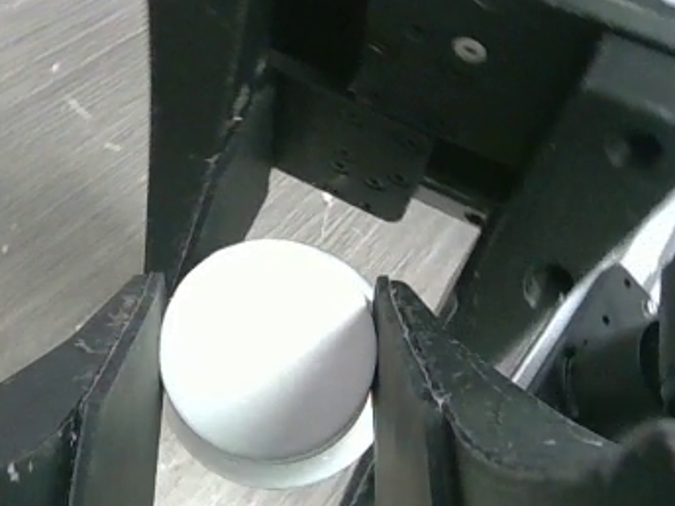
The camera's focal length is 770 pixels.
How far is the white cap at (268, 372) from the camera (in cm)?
13.7
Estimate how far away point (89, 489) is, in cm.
8.0
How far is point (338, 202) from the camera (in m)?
0.437
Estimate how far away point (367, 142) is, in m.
0.178
